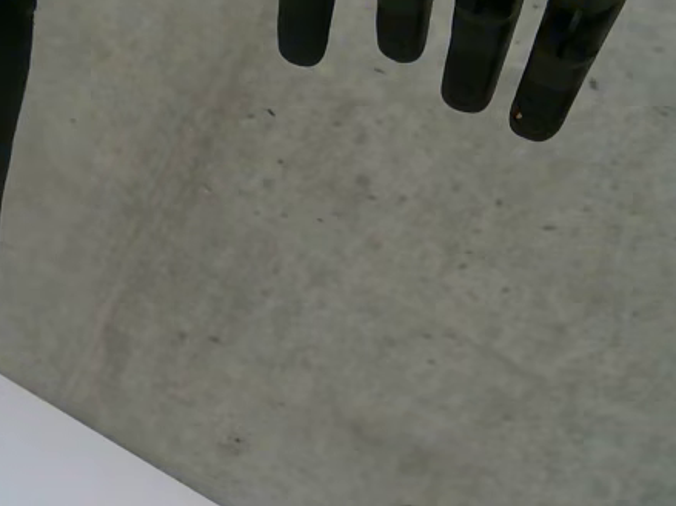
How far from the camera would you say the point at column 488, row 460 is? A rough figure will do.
659mm, roughly.
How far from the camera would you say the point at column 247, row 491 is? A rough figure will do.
681mm, roughly.
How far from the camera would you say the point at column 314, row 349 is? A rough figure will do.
676mm, roughly.
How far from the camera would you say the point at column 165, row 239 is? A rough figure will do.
692mm, roughly.
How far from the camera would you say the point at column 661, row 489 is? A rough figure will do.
645mm, roughly.
